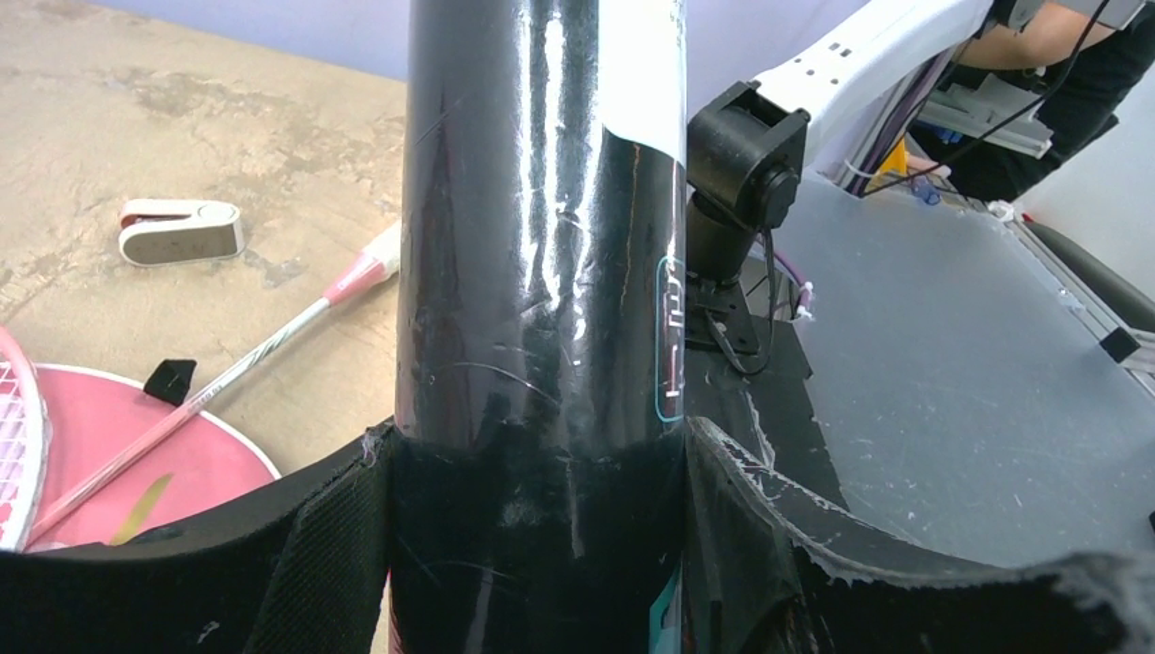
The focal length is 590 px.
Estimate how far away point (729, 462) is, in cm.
11.3
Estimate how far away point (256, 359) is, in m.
0.30
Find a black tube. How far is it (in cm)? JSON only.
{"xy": [540, 457], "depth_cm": 10.3}
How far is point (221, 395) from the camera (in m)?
0.31
